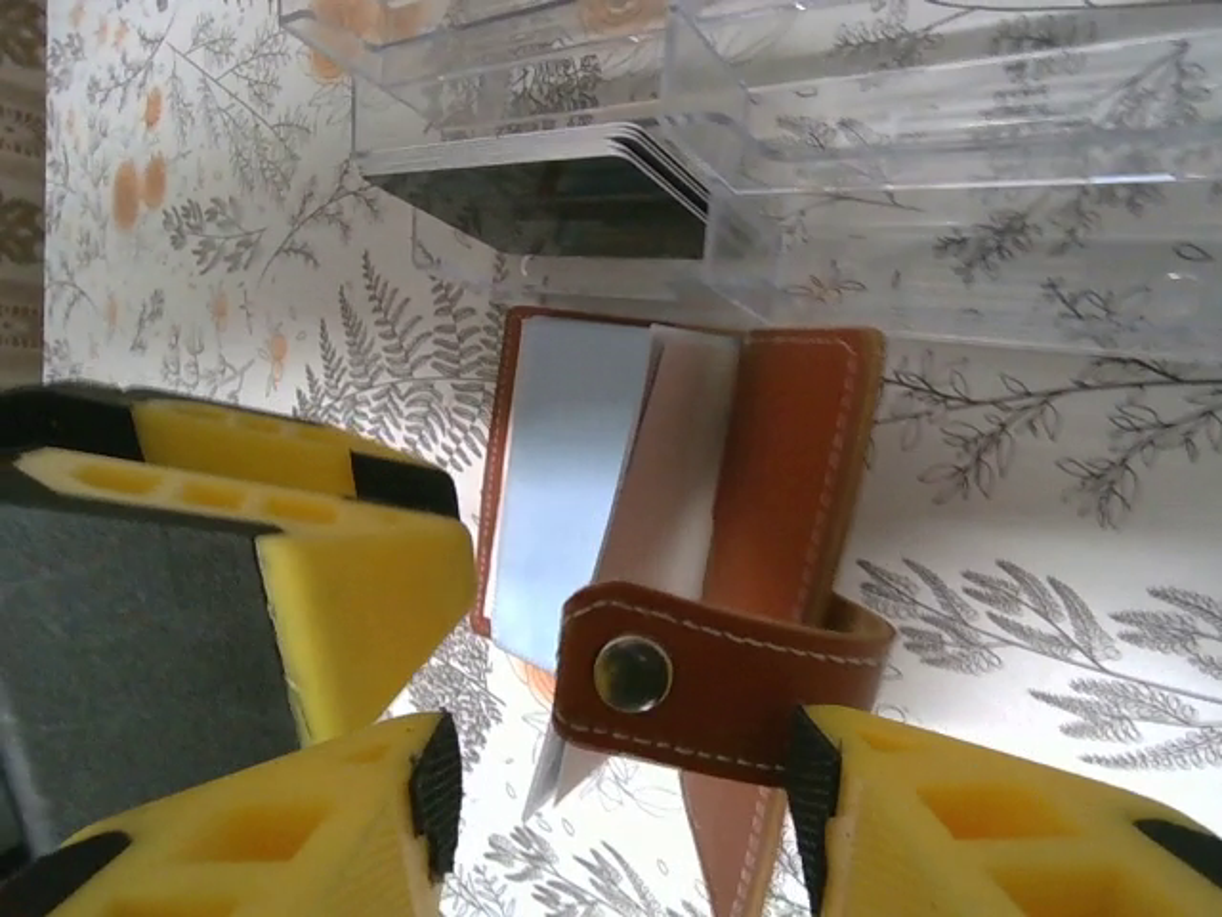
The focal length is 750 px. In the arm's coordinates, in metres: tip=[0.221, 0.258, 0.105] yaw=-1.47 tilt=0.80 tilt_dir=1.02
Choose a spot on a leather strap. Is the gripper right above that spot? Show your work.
Leather strap: at (764, 673)
Where the gripper would land: (647, 732)
Offset right in the picture ≈ 0.013 m
Offset up in the picture ≈ 0.008 m
Picture right, in the arm's axes = (cos(yaw), sin(yaw)) = (cos(-1.47), sin(-1.47)) = (0.101, -0.995)
Picture up, in the arm's axes = (-sin(yaw), cos(yaw)) = (0.995, 0.101)
Move = offset right × picture right + offset up × picture up = 0.013 × (0.101, -0.995) + 0.008 × (0.995, 0.101) = (0.009, -0.012) m
Goal = tip + move = (0.221, 0.258) + (0.009, -0.012) = (0.230, 0.246) m
Length of the move = √(0.009² + (-0.012)²) = 0.015 m
Lined up (within 0.02 m)? 0.015 < 0.02, so yes
